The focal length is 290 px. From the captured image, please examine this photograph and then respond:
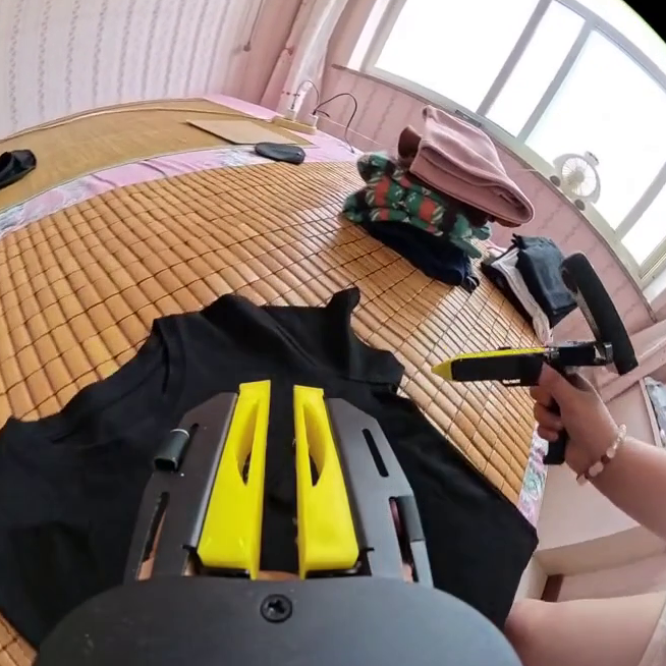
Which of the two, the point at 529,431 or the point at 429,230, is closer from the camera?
the point at 529,431

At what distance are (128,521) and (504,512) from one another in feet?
1.997

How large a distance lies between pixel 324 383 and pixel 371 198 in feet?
2.061

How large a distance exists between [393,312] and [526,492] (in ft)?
1.632

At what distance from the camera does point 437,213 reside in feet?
2.497

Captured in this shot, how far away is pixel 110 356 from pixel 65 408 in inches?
4.03

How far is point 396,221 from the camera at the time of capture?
0.830 meters

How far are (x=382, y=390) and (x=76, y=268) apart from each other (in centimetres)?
61.7

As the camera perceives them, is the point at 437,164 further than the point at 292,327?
Yes

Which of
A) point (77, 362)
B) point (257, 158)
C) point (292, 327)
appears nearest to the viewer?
point (77, 362)

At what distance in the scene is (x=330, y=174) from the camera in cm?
110.6

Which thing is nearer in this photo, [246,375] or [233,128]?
[246,375]

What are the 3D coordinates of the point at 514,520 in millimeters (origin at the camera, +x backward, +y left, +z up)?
(-420, -370, -336)

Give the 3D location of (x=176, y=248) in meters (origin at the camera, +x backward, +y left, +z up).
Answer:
(-0.521, 0.309, 0.182)

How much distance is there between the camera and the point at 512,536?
39.5 centimetres

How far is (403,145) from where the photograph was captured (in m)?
0.730

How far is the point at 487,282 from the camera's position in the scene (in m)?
1.018

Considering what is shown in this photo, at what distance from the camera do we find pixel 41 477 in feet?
0.634

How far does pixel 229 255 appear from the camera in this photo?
0.561 meters

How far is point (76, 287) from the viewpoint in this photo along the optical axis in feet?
1.240

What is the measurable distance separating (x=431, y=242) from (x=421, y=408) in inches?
21.15

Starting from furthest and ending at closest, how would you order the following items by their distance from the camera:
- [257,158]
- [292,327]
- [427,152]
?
[257,158]
[427,152]
[292,327]

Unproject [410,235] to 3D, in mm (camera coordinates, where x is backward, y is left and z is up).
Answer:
(-824, -232, 288)
